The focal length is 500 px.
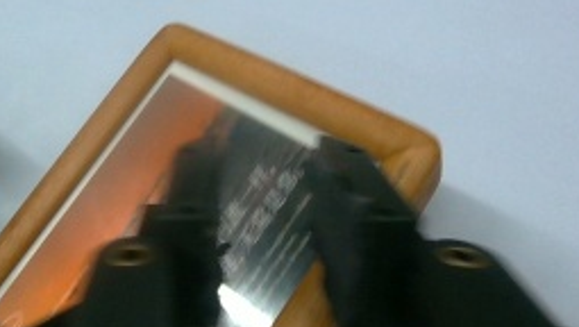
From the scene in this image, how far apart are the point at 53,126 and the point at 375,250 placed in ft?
0.76

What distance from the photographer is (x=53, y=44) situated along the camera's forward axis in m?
0.30

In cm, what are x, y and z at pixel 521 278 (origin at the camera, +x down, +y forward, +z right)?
(3.9, 18.3, 7.8)

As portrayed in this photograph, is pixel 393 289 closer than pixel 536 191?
Yes

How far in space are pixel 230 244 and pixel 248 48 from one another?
0.15m

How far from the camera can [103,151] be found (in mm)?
182

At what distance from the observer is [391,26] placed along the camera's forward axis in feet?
0.89

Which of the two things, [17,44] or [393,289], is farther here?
[17,44]

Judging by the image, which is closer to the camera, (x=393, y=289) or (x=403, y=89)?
(x=393, y=289)

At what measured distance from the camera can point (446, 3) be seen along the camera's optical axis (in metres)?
0.28

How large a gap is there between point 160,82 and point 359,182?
0.12 metres

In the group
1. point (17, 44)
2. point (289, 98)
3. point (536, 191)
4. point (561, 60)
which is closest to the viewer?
point (289, 98)

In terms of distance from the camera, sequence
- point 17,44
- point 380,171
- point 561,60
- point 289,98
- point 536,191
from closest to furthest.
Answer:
point 380,171 < point 289,98 < point 536,191 < point 561,60 < point 17,44

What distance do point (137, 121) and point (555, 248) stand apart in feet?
0.52

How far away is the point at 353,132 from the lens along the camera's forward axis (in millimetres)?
154

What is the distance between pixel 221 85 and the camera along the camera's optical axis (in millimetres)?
180

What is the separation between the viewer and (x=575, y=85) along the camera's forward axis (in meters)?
0.23

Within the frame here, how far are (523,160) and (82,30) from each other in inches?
10.21

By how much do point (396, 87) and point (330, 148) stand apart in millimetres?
145

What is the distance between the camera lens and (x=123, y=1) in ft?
1.04

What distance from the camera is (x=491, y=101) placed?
0.23 metres

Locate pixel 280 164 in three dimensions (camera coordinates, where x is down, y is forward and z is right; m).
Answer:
(0.000, 0.160, -0.003)

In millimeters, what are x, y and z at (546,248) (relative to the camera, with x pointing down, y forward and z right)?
(30, 189, 89)
